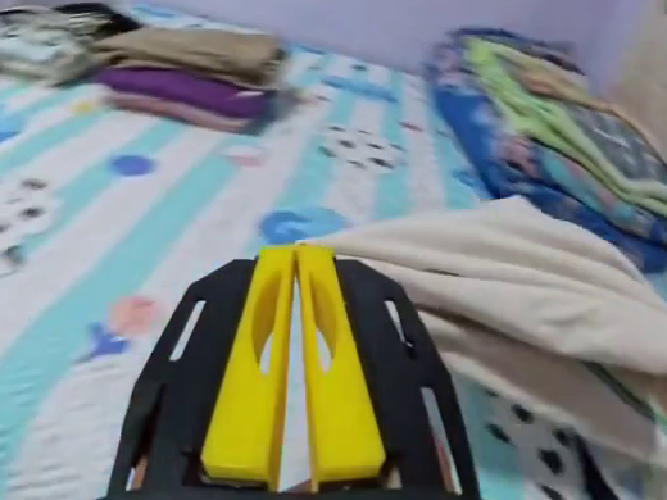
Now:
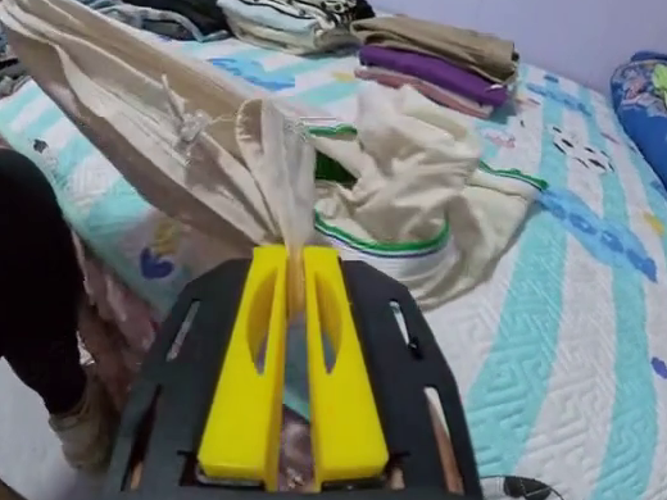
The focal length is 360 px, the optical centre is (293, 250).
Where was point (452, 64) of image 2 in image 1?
[198, 76]
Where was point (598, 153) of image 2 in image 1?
[388, 148]
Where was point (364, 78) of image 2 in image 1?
[109, 107]
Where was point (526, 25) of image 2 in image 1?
[334, 14]
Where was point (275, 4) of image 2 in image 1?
[23, 34]
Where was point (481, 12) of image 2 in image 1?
[286, 6]
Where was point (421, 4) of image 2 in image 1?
[225, 4]
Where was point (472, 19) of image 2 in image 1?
[278, 15]
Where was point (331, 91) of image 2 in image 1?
[60, 131]
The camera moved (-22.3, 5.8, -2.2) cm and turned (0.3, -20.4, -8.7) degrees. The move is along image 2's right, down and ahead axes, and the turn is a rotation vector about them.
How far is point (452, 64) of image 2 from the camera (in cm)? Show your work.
Match in image 1: (198, 76)
Lens distortion: too large to triangulate
Depth by eye ≈ 62.7 cm
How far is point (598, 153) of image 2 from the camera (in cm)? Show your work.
Match in image 1: (388, 148)
Lens distortion: too large to triangulate
Depth by eye ≈ 62.0 cm
